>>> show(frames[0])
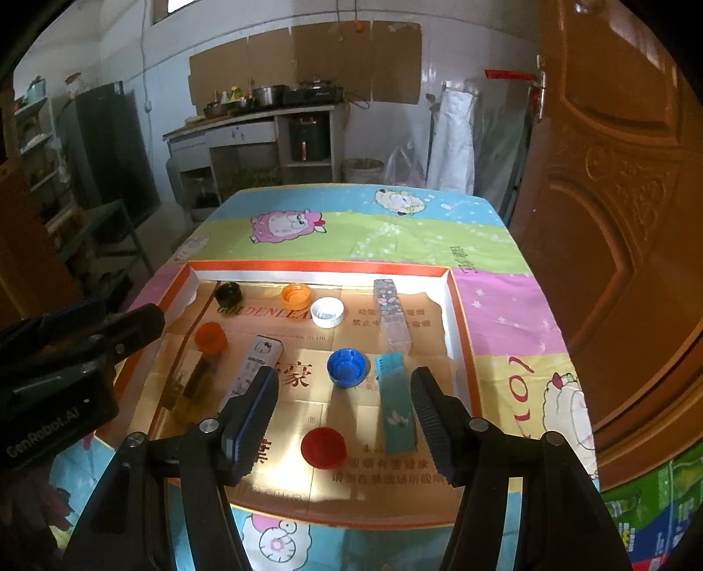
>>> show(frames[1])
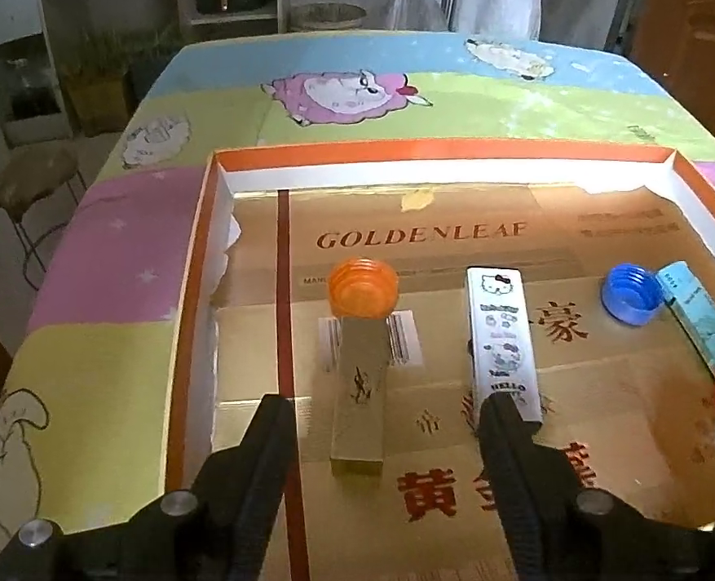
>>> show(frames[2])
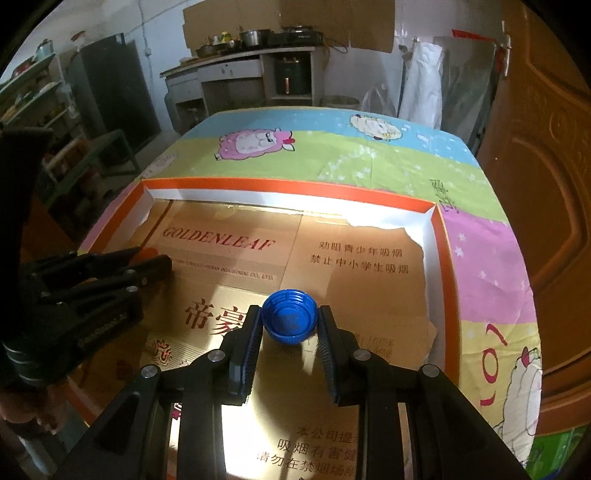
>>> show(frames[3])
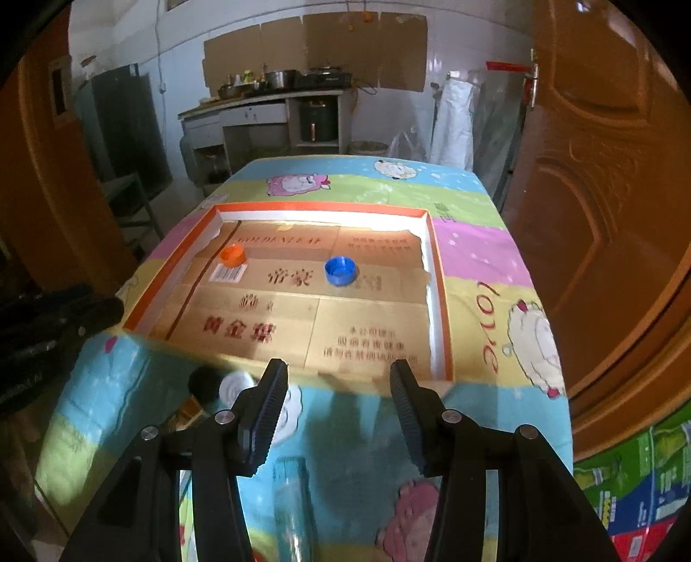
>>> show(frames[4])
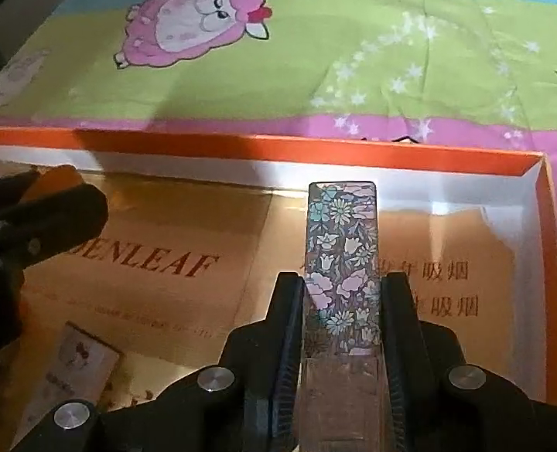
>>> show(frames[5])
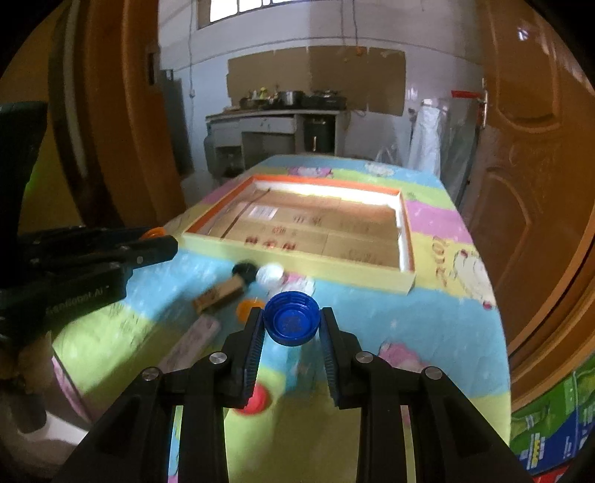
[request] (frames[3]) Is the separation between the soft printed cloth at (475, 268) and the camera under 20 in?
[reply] yes
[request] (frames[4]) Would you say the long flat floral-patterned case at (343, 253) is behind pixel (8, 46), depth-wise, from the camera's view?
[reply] no
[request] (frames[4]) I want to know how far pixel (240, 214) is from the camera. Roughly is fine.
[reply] That's 8 in.
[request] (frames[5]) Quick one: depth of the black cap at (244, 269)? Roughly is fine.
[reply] I'd estimate 10 in.
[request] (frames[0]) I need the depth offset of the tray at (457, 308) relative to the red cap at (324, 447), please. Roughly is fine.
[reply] About 3 in further away.
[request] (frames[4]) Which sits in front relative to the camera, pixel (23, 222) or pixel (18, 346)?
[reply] I'd say pixel (23, 222).
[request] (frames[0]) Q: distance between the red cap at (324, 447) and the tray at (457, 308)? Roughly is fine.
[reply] Roughly 6 in in a straight line.
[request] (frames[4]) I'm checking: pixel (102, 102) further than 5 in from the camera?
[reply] yes
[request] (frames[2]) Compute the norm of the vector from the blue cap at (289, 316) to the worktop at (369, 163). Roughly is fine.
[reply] Estimated: 8 in.
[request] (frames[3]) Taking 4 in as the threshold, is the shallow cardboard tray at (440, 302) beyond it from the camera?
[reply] yes
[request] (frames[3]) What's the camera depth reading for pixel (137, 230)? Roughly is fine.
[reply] I'd say 57 in.
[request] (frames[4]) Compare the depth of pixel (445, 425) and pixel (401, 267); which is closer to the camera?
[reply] Pixel (445, 425), it seems.
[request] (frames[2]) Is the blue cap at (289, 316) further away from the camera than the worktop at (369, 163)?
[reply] no
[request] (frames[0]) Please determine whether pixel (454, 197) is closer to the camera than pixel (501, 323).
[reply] no
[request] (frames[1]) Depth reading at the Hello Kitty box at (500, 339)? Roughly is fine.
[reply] Close to 8 in.
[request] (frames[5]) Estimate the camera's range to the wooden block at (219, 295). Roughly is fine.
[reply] Around 9 in.
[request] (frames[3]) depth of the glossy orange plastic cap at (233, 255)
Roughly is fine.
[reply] Its depth is about 11 in.
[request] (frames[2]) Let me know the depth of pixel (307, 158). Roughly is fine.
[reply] 10 in or so.
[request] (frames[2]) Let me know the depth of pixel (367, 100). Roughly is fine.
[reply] 35 in or so.
